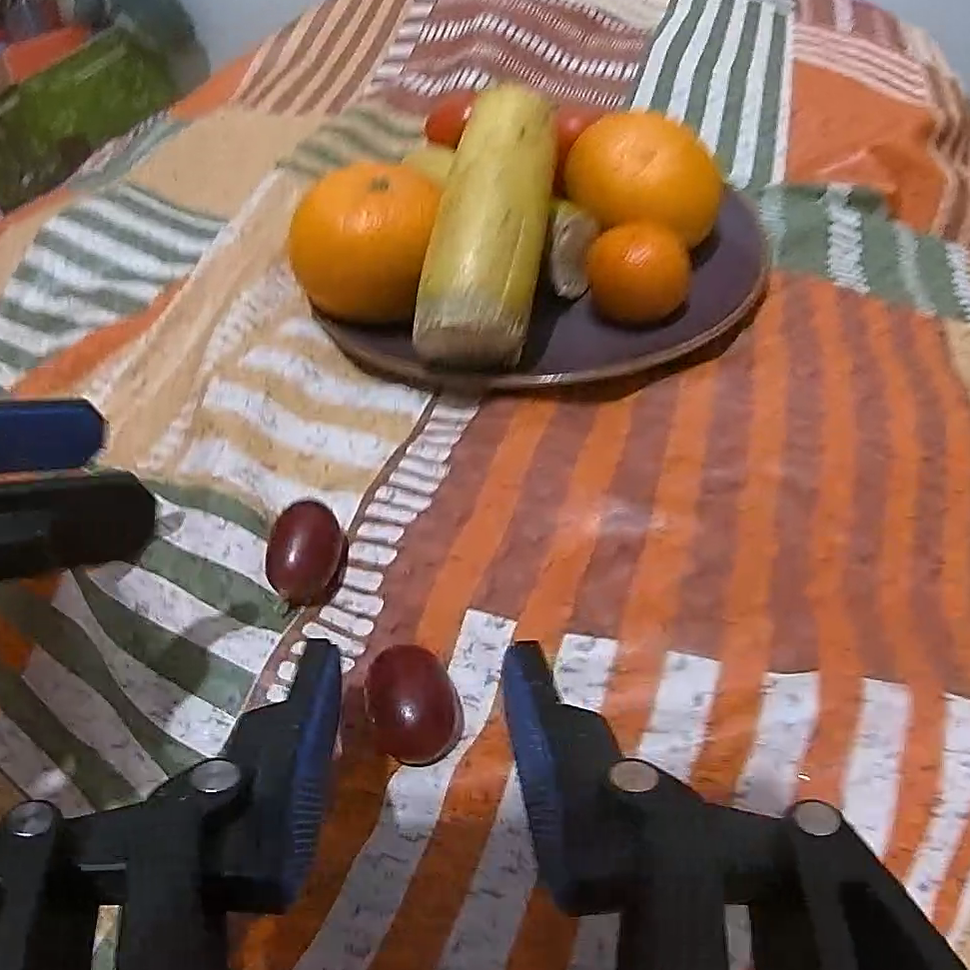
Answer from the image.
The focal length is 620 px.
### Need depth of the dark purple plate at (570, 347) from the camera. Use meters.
0.201 m

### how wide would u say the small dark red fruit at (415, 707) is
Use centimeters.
1.9 cm

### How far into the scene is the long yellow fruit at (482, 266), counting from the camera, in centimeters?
16.9 cm

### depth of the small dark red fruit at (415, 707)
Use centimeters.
12.3 cm

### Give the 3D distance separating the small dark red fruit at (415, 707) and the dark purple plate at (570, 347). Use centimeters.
13.4 cm

